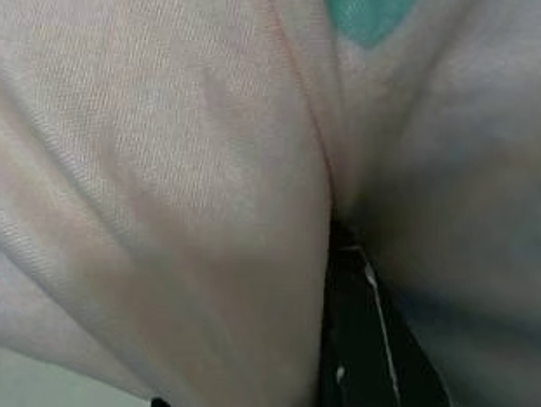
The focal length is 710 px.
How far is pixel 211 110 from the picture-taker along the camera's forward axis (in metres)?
0.066

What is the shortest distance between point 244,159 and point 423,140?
0.078ft

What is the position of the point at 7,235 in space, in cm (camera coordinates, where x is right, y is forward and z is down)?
(-2.4, 6.4, 0.3)

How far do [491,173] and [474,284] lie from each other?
0.051 feet

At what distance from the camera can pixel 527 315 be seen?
0.085 m

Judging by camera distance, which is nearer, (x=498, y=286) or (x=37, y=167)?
(x=37, y=167)

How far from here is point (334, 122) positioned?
75 millimetres

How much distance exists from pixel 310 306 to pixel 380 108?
0.022 metres

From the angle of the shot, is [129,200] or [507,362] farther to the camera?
[507,362]

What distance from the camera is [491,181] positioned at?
7.9 cm

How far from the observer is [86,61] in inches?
2.54

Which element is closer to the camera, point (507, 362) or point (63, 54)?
point (63, 54)

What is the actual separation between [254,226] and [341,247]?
16 millimetres

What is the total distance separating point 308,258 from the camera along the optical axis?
71mm

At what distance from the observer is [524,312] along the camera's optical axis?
0.085 meters

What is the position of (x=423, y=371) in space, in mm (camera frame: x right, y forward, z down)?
(15, 71, 16)

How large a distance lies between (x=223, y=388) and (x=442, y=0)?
43mm

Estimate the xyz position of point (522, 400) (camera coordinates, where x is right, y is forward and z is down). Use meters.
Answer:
(0.031, 0.090, 0.024)

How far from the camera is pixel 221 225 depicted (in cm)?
6.5

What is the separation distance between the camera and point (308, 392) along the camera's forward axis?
0.072 meters
